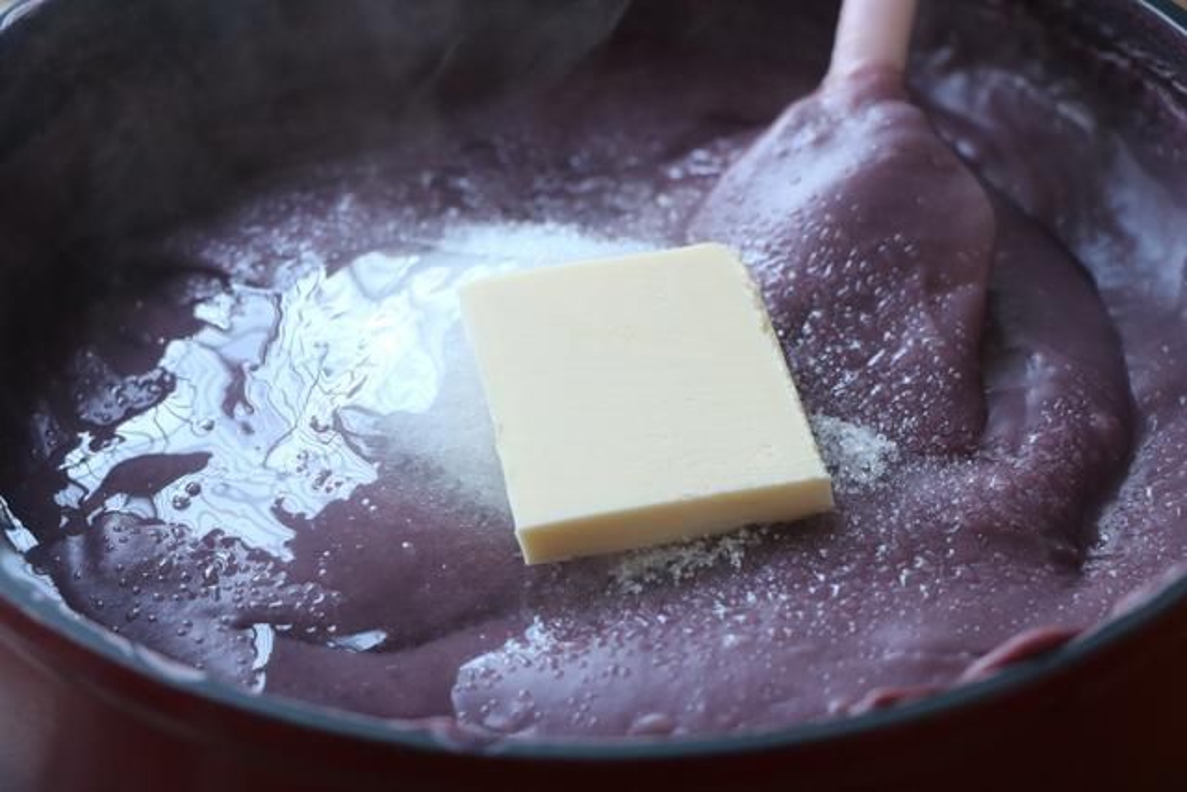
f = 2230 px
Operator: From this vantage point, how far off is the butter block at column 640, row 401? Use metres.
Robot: about 0.404 m
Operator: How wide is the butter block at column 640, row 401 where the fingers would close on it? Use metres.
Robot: about 0.062 m
